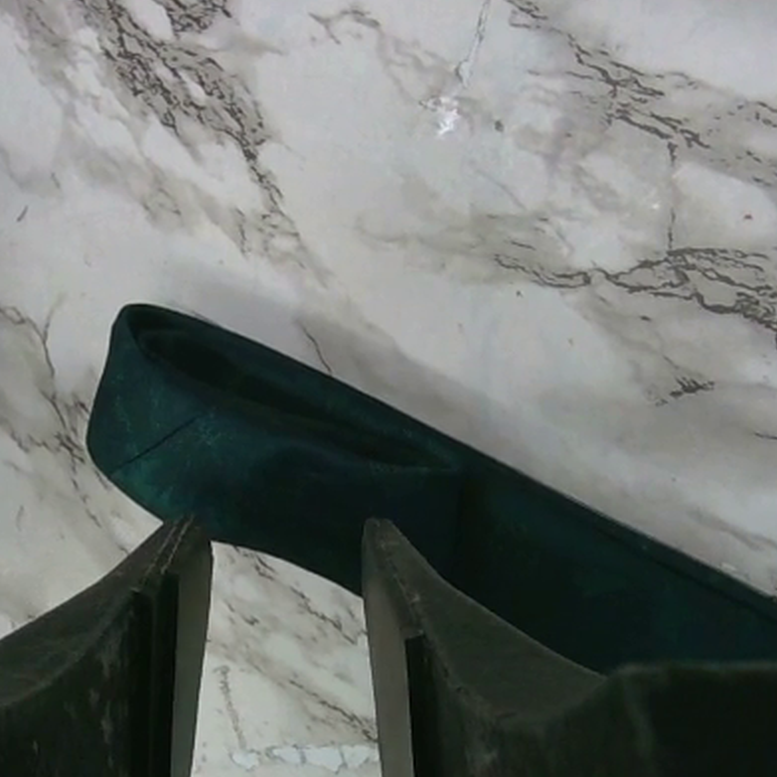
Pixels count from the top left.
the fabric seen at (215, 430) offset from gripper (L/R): left 1.5 cm
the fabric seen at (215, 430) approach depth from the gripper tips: 2.9 cm
